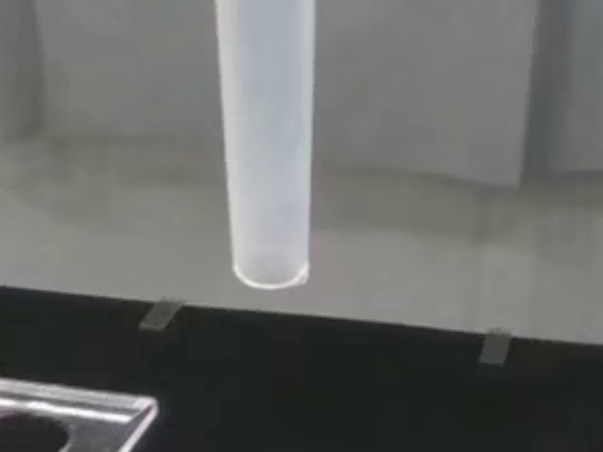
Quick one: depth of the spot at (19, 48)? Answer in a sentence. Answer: The z-distance from the camera to the spot at (19, 48) is 37.2 inches.
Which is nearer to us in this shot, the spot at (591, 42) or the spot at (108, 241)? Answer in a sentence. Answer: Between the spot at (591, 42) and the spot at (108, 241), the one more in the foreground is the spot at (591, 42).
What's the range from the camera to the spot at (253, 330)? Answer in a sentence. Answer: The spot at (253, 330) has a depth from the camera of 35.8 inches.
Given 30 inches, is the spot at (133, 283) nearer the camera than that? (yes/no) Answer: no
